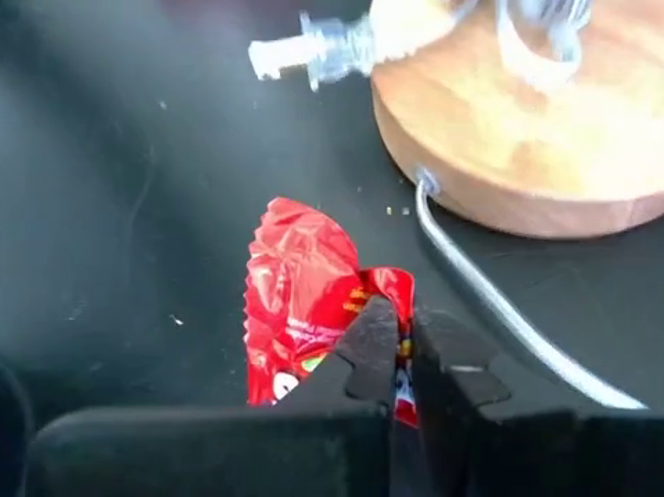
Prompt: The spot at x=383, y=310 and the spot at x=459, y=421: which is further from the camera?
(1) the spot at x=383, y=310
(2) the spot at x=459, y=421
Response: 1

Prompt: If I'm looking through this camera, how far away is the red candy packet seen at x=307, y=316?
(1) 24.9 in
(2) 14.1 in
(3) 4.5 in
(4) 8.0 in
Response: 3

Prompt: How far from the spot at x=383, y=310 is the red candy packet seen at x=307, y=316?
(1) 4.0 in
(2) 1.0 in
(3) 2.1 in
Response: 2

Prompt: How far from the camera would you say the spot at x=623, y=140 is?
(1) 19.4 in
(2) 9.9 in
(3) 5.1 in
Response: 3

